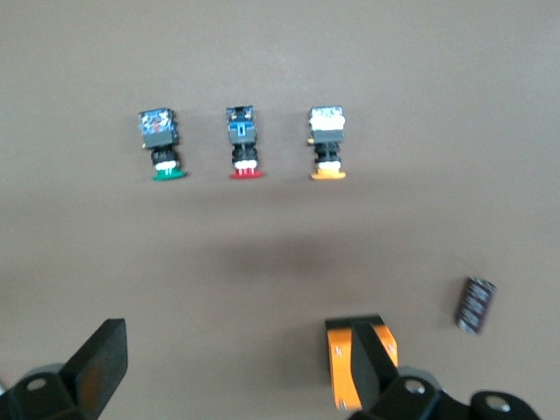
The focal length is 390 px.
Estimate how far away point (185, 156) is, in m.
0.46
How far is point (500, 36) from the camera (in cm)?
43.1
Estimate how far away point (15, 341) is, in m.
0.50
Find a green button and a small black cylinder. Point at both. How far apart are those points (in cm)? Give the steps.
Green button: at (161, 146), depth ≈ 43.4 cm
Small black cylinder: at (476, 305), depth ≈ 45.7 cm
Difference across the image ≈ 41.4 cm
Depth difference = 45.7 − 43.4 = 2.3 cm
Straight-line distance = √(difference across the image² + depth difference²) = √(41.4² + 2.3²) = 41.5 cm
